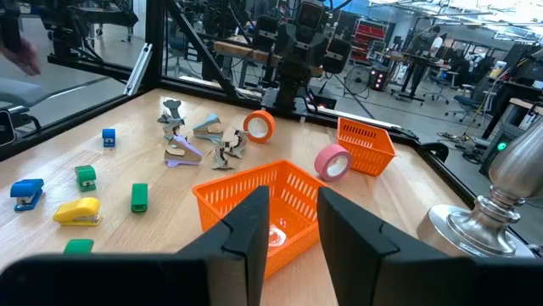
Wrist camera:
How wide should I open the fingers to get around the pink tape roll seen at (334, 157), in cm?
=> About 5.9cm
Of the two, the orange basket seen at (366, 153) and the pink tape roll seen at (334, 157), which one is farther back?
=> The orange basket
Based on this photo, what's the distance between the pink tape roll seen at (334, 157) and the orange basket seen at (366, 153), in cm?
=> About 10.4cm
